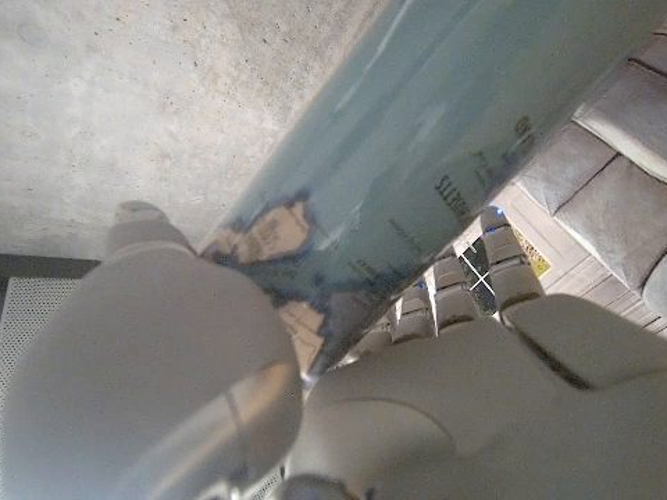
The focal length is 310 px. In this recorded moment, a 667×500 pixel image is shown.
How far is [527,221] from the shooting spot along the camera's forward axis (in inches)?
24.88

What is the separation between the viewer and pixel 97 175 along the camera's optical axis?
1.000m

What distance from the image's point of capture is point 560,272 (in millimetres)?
587

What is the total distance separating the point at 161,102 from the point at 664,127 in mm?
1114

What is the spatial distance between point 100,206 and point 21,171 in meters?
0.197

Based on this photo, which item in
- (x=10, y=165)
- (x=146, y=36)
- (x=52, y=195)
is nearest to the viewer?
(x=146, y=36)

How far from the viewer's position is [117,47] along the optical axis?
0.773 metres

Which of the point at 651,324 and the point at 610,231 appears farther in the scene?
the point at 610,231

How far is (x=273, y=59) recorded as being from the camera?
2.927 ft

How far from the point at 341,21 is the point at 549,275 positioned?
79.6 centimetres

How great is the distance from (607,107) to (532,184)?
0.549ft

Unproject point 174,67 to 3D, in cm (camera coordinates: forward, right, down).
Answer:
(83.9, -40.2, -42.7)

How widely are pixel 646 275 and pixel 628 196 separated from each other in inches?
5.18

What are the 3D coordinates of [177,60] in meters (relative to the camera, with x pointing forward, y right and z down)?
(0.828, -0.390, -0.438)

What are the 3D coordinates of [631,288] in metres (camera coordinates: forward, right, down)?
(0.502, 0.523, 0.062)

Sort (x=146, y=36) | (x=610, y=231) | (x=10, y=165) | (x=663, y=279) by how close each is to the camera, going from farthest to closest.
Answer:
(x=10, y=165) → (x=146, y=36) → (x=610, y=231) → (x=663, y=279)

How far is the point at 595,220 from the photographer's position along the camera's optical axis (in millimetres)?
548

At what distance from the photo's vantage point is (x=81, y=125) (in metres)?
0.877

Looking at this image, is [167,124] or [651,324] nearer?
[651,324]

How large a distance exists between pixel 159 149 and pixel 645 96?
1178 millimetres

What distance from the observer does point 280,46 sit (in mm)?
871

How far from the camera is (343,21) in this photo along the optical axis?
867 millimetres

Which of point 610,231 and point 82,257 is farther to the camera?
point 82,257
